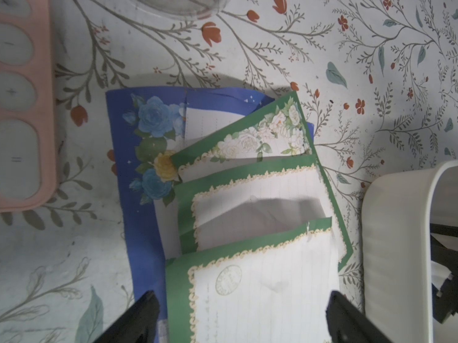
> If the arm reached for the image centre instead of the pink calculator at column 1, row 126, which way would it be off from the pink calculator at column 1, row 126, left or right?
Right
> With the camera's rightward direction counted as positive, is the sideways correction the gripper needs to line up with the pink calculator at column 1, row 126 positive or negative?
Negative
